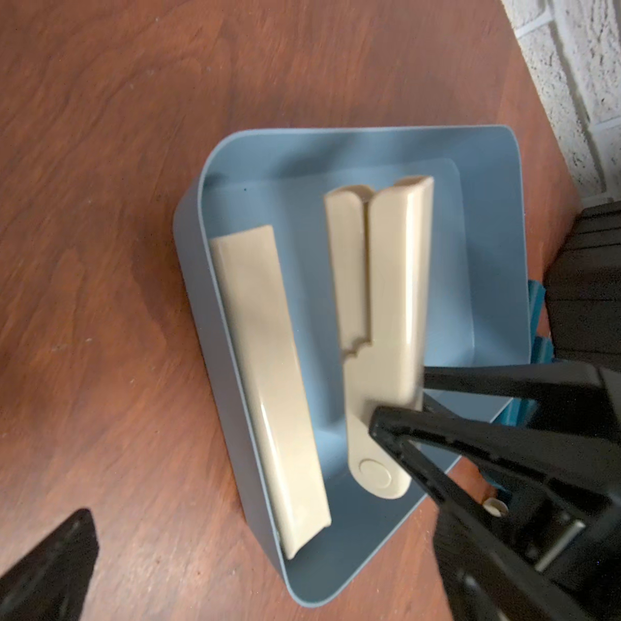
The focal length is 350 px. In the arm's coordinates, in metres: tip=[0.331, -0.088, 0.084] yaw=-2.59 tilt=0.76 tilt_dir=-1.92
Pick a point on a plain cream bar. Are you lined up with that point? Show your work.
Plain cream bar: pixel (264, 376)
Spot straight below the gripper: (172, 434)
Offset right in the picture ≈ 0.021 m
Offset up in the picture ≈ 0.027 m
Picture right, in the arm's axes = (cos(yaw), sin(yaw)) = (cos(-2.59), sin(-2.59)) = (-0.852, -0.524)
Picture up, in the arm's axes = (-sin(yaw), cos(yaw)) = (0.524, -0.852)
Move = offset right · picture right + offset up · picture up = 0.021 · (-0.852, -0.524) + 0.027 · (0.524, -0.852) = (-0.004, -0.034) m
Goal = tip + move = (0.331, -0.088) + (-0.004, -0.034) = (0.327, -0.122) m
Distance to move = √((-0.004)² + (-0.034)²) = 0.034 m
Lined up (within 0.02 m)? 0.034 ≥ 0.02, so no
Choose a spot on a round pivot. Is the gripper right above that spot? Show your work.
Round pivot: pixel (375, 474)
Spot straight below the gripper: (172, 434)
Offset right in the picture ≈ 0.079 m
Offset up in the picture ≈ -0.022 m
Picture right, in the arm's axes = (cos(yaw), sin(yaw)) = (cos(-2.59), sin(-2.59)) = (-0.852, -0.524)
Picture up, in the arm's axes = (-sin(yaw), cos(yaw)) = (0.524, -0.852)
Move = offset right · picture right + offset up · picture up = 0.079 · (-0.852, -0.524) + (-0.022) · (0.524, -0.852) = (-0.079, -0.023) m
Goal = tip + move = (0.331, -0.088) + (-0.079, -0.023) = (0.252, -0.111) m
Distance to move = √((-0.079)² + (-0.023)²) = 0.082 m
Lined up (within 0.02 m)? 0.082 ≥ 0.02, so no
